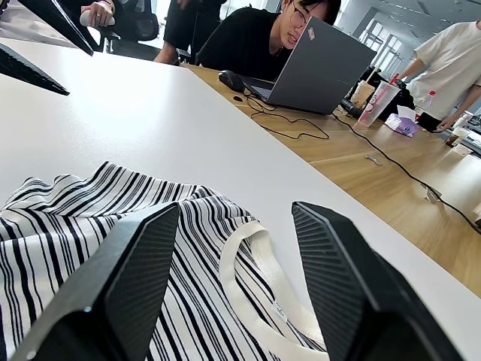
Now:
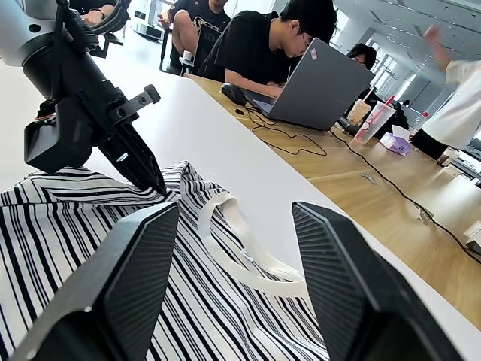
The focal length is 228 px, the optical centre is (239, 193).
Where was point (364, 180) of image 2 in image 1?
[368, 162]
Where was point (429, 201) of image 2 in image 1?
[437, 180]
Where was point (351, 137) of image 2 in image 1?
[355, 119]
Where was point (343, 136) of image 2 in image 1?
[346, 119]
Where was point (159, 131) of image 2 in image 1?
[156, 121]
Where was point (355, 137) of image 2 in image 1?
[358, 119]
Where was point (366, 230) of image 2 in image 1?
[370, 210]
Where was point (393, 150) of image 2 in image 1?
[399, 131]
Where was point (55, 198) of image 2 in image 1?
moved
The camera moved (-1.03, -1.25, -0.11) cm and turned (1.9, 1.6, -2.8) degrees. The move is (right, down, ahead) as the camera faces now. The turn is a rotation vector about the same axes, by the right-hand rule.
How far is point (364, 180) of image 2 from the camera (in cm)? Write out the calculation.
Match in image 1: (368, 162)
Lens distortion: small
With the camera's turn undone = (368, 162) rotated by (-1.9, -1.6, 2.8) degrees = (360, 176)
Shift in x = 360 - 364 = -4 px, too small to triangulate
Depth ≈ 66.5 cm
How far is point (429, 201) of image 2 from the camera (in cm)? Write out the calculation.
Match in image 1: (437, 180)
Lens distortion: small
With the camera's turn undone = (437, 180) rotated by (-1.9, -1.6, 2.8) degrees = (426, 197)
Shift in y = 197 - 201 = -4 px, too small to triangulate
Depth ≈ 77.4 cm
